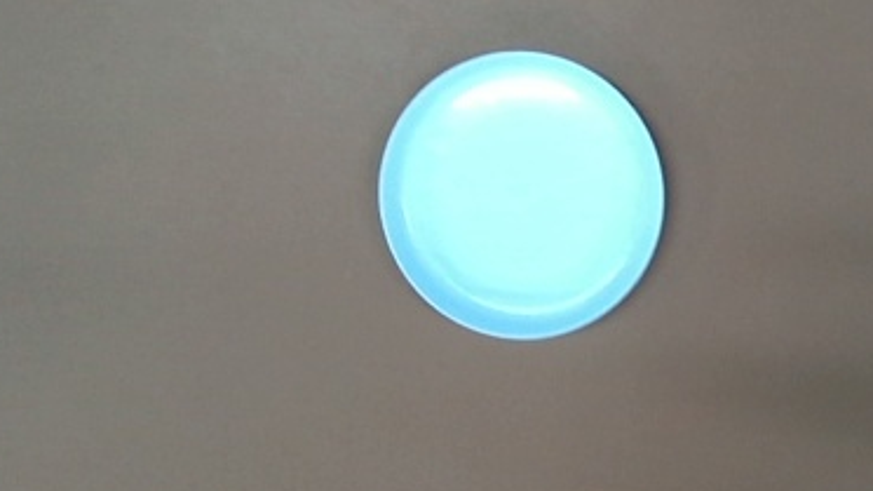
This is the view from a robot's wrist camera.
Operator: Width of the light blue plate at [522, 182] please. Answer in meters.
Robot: 0.185 meters or so.
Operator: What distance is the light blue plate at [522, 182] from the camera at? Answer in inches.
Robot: Estimated at 23.6 inches.
